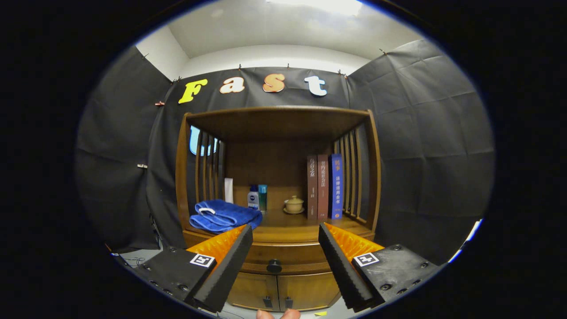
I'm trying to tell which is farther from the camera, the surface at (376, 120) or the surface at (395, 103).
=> The surface at (376, 120).
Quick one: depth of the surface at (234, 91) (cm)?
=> 104.3 centimeters.
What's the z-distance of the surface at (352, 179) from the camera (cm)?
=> 46.8 centimeters.
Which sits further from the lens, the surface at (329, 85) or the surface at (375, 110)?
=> The surface at (329, 85).
